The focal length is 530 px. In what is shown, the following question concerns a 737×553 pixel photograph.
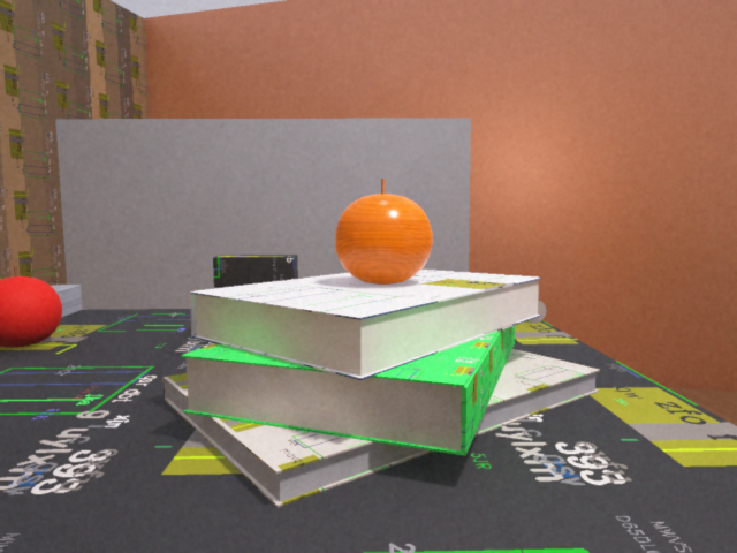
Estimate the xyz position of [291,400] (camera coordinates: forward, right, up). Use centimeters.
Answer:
(26.1, -3.8, -6.1)

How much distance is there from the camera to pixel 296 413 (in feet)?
0.856

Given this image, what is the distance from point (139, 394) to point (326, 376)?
0.178 meters

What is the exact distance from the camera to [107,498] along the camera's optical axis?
0.227 metres

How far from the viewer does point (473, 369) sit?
251 millimetres

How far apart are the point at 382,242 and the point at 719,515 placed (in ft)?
0.672

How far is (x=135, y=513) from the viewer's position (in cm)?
21.5

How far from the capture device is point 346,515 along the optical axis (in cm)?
21.2

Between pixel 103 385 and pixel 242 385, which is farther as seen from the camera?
pixel 103 385

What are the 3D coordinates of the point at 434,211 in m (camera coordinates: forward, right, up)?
(1.065, 0.134, 0.131)

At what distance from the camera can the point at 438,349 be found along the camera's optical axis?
0.285 m

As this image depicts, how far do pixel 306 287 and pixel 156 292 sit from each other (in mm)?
833

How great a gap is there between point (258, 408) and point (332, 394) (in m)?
0.043

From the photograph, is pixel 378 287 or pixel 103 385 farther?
pixel 103 385

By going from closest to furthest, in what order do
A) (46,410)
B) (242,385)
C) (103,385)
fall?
(242,385), (46,410), (103,385)

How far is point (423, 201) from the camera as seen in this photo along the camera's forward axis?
1062 mm

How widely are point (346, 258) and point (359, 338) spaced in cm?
10.4

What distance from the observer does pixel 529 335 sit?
1.757ft

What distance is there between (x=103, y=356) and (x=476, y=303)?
1.108 ft

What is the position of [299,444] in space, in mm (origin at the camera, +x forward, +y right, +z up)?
(243, -32, -77)

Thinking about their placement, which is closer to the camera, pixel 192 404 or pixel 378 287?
pixel 192 404

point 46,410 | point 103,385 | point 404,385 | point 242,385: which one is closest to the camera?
point 404,385

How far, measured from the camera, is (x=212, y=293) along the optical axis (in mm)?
312
